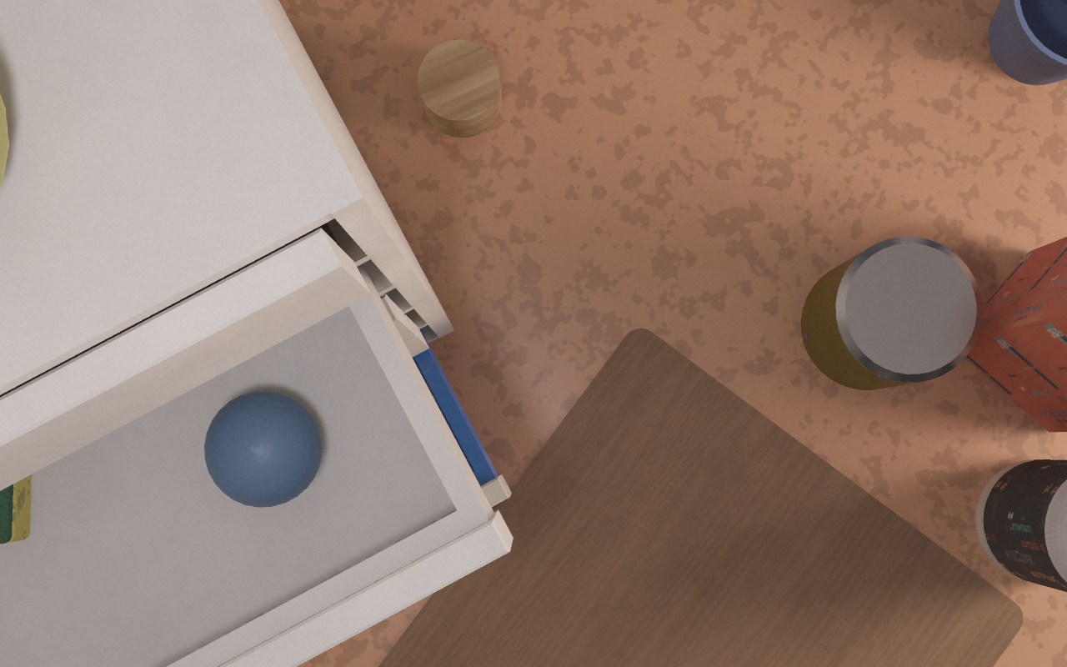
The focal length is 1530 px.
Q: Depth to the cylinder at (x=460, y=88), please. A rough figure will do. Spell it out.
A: Eight hundred forty-two millimetres.
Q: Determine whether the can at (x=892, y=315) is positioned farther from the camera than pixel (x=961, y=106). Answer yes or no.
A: No.
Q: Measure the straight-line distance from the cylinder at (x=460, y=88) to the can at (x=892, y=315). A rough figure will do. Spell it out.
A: Two hundred sixty-four millimetres.
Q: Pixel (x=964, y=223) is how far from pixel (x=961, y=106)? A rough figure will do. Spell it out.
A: Sixty-nine millimetres.
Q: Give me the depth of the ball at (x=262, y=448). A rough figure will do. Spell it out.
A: Five hundred forty-two millimetres.
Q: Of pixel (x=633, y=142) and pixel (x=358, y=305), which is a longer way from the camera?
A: Pixel (x=633, y=142).
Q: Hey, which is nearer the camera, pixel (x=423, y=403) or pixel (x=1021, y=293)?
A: Pixel (x=423, y=403).
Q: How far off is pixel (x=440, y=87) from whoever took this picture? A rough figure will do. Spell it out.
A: Eight hundred forty-two millimetres.
